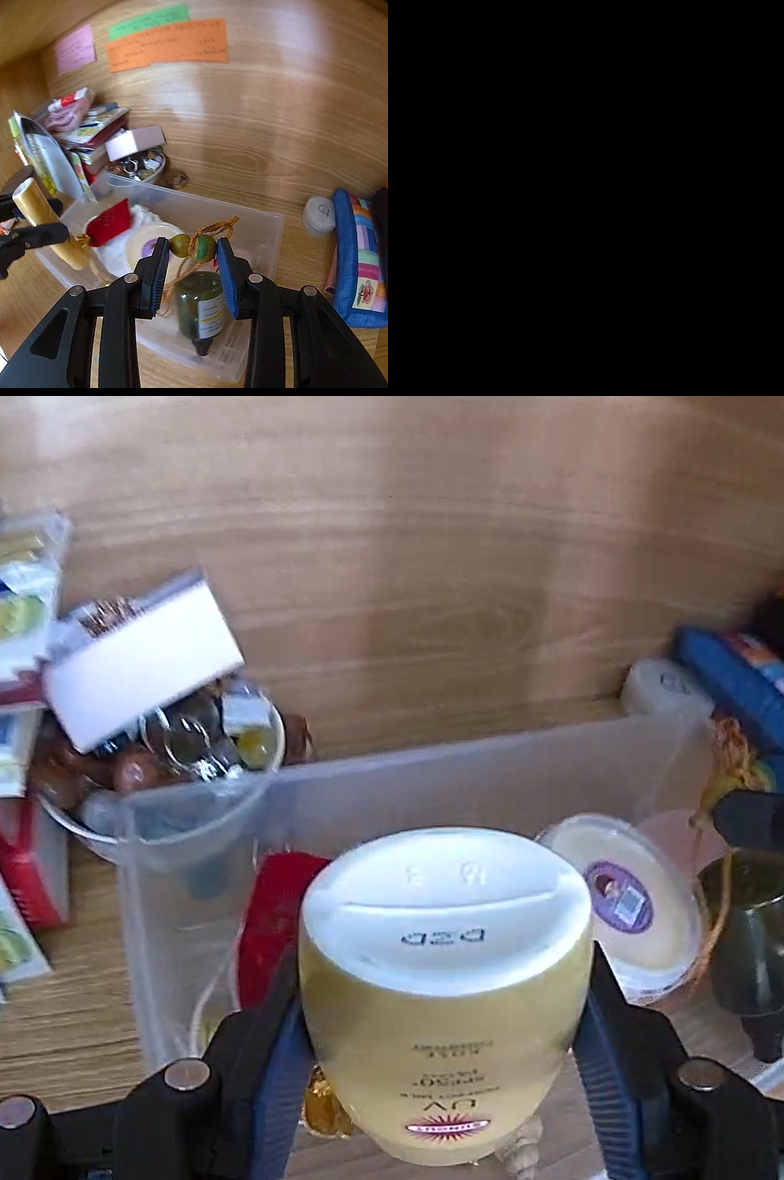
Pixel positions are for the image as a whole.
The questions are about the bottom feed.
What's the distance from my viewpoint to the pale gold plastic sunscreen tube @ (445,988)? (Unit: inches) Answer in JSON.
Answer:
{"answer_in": 3}
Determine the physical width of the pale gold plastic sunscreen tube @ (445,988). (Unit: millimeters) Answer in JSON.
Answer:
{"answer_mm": 48}
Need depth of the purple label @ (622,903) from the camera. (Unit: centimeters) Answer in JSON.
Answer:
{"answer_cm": 19}
